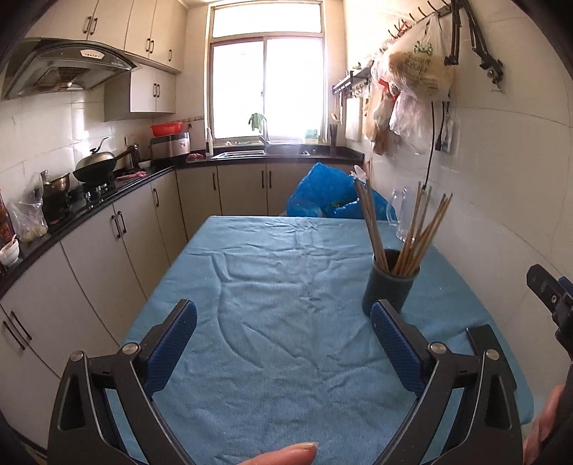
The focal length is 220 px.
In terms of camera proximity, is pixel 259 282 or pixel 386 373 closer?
pixel 386 373

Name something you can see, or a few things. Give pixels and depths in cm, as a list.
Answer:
- dark round holder (390, 284): 29.2 cm
- blue plastic bag (322, 195): 93.3 cm
- table (269, 286): 41.2 cm

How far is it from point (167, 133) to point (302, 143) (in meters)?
1.289

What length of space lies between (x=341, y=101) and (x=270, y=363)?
1.809m

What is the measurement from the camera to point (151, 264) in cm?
125.3

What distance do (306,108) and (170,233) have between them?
1.659m

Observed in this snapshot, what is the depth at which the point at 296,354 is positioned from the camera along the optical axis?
28.1cm

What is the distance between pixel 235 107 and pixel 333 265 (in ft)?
6.674

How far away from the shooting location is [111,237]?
852 millimetres

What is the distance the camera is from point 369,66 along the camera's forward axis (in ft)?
2.751

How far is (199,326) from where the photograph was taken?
1.035 ft

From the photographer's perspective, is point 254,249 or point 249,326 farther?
point 254,249

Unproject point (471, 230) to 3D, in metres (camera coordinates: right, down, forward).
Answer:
(0.564, -0.028, 0.486)

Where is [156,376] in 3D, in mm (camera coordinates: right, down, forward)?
(-49, 53, 62)

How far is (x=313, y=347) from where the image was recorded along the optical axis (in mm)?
291

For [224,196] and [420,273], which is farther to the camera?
[224,196]

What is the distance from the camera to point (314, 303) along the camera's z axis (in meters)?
0.375

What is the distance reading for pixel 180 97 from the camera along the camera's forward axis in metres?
1.665
